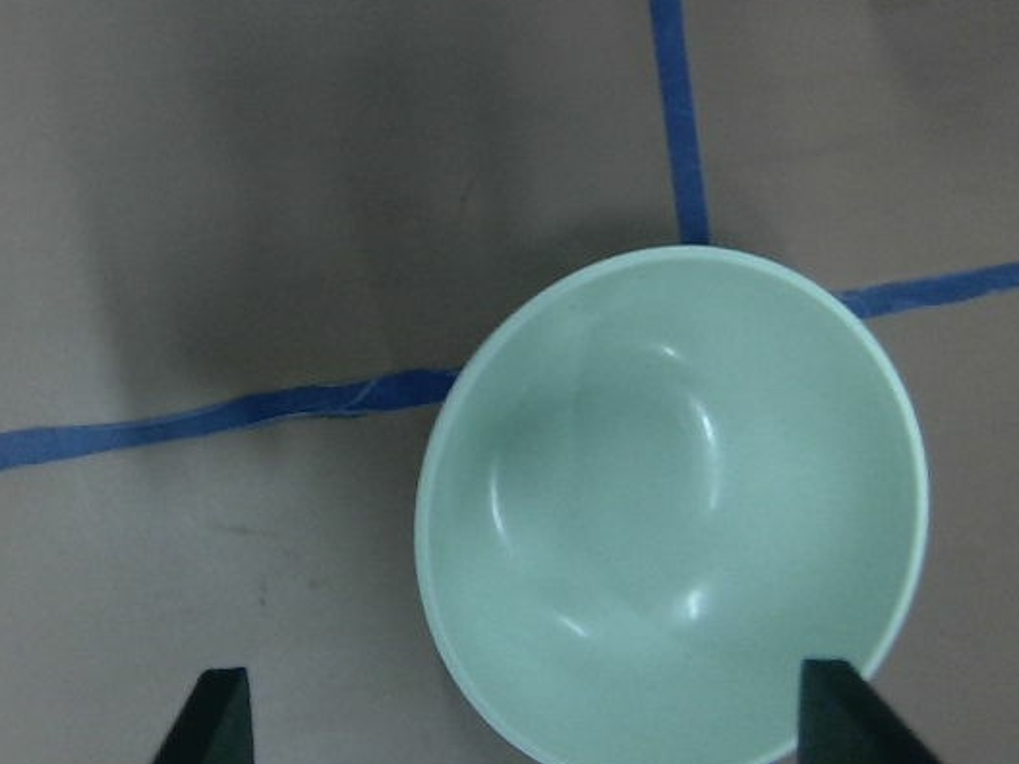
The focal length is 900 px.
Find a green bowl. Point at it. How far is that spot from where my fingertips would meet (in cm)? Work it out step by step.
Where the fingertips would meet: pixel (519, 683), depth ~ 16.0 cm
Green bowl: pixel (669, 511), depth ~ 25.3 cm
Ahead = object depth - fingertip depth = 25.3 - 16.0 = 9.3 cm
Right of the fingertips ~ 5.0 cm
Down from the fingertips ~ -1.5 cm
Distance = sqrt(ahead**2 + right**2 + down**2) = sqrt(9.3**2 + 5.0**2 + (-1.5)**2) = 10.7 cm
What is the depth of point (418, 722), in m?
0.25
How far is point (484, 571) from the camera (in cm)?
24.4
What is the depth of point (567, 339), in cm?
24.3
